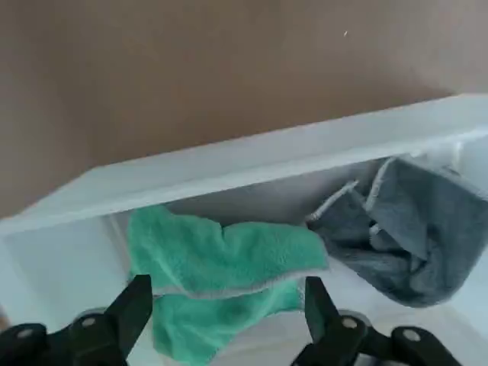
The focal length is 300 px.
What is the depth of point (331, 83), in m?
0.21
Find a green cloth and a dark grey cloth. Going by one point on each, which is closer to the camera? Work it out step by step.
Green cloth: at (223, 278), depth: about 19.6 cm
Dark grey cloth: at (414, 238), depth: about 23.5 cm
Compare the depths: 19.6 < 23.5
Closer: green cloth
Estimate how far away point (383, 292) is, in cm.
27.3
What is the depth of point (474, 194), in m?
0.22
